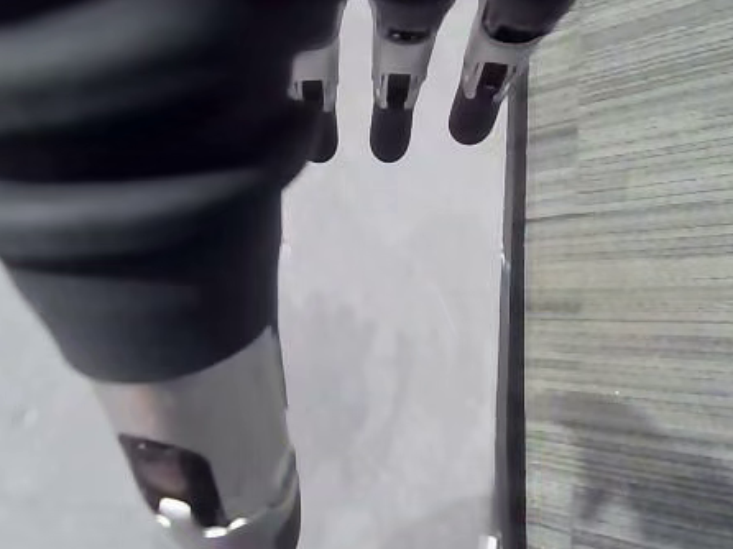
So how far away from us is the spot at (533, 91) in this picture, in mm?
About 768 mm from the camera.

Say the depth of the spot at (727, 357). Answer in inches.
That's 22.2 in.

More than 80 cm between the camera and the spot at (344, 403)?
No.

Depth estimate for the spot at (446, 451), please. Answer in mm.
About 531 mm from the camera.

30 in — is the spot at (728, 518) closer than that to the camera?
Yes.

